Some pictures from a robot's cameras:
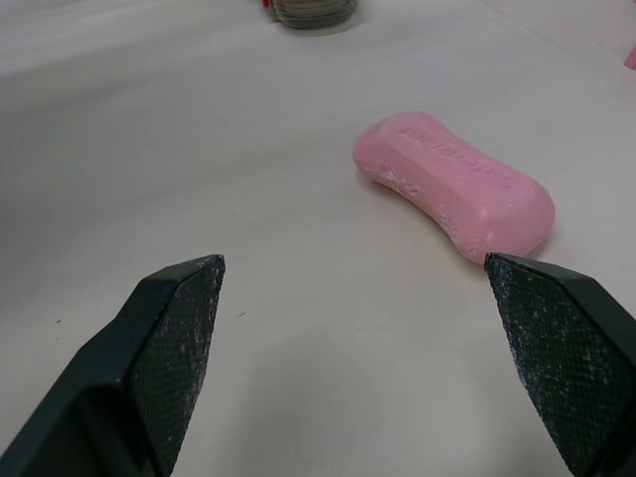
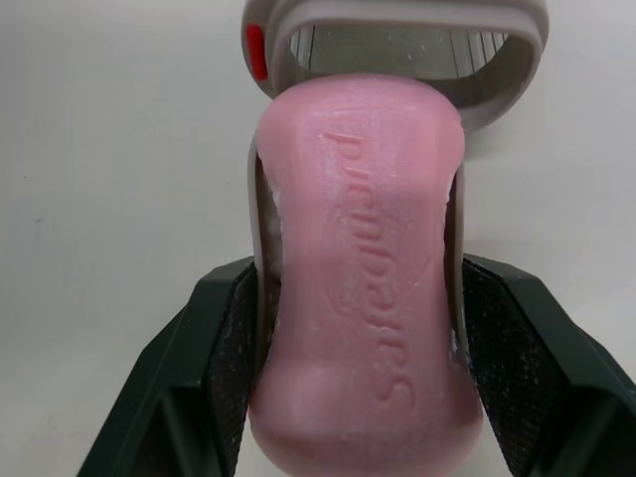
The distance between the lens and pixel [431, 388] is 0.07 m.
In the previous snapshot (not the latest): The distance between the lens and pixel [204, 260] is 0.09 m.
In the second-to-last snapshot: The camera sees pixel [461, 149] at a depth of 0.16 m.
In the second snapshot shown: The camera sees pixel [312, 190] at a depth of 0.08 m.
